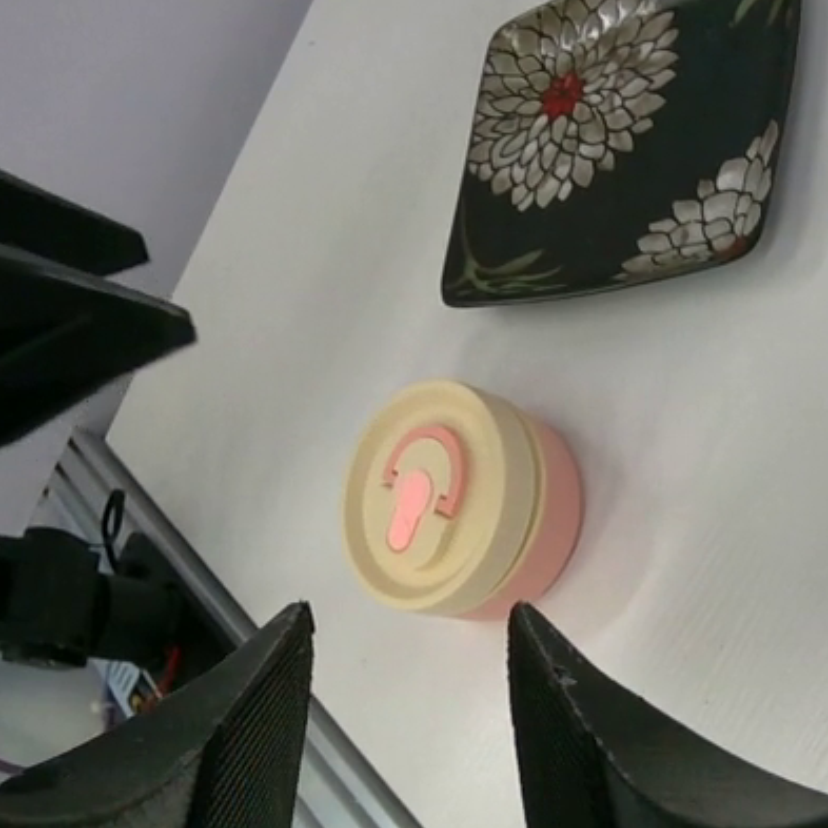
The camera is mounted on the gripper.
Query: Is the black floral plate at <628, 116> left or right of the gripper, and by how much?
Result: right: 11.5 centimeters
Query: Tell me whether the jaws would still fall short of the black floral plate at <628, 116> once pushed 60 centimeters along their axis. (yes/no)
Result: no
